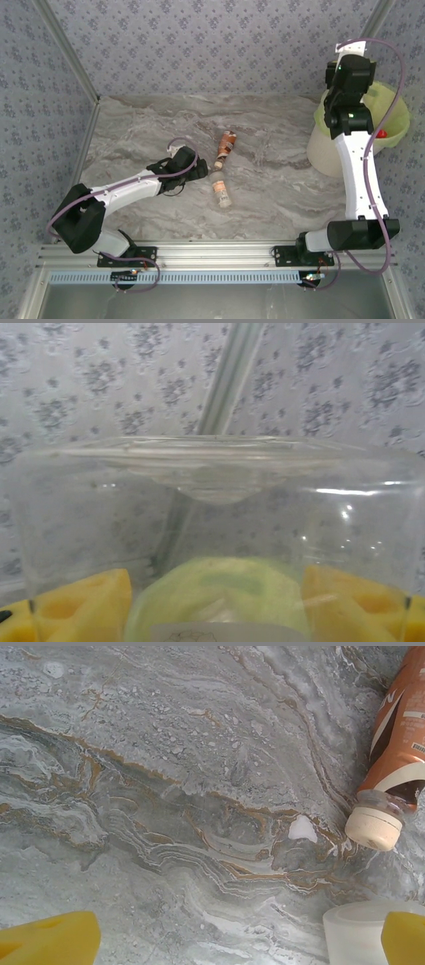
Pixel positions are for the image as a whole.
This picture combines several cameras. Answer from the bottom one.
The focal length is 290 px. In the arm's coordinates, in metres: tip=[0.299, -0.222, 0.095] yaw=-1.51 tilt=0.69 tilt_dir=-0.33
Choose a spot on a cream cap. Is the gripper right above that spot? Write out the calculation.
Cream cap: at (374, 828)
Spot straight below the gripper: (199, 904)
Offset right in the image ≈ 0.101 m
Offset up in the image ≈ 0.044 m
Image right, in the arm's axes = (cos(yaw), sin(yaw)) = (cos(-1.51), sin(-1.51)) = (0.061, -0.998)
Image up, in the arm's axes = (-sin(yaw), cos(yaw)) = (0.998, 0.061)
Move = offset right × image right + offset up × image up = 0.101 × (0.061, -0.998) + 0.044 × (0.998, 0.061) = (0.050, -0.098) m
New position = tip + move = (0.299, -0.222) + (0.050, -0.098) = (0.349, -0.320) m
Distance to move = √(0.050² + (-0.098)²) = 0.110 m
Lined up (within 0.02 m)? 0.110 ≥ 0.02, so no
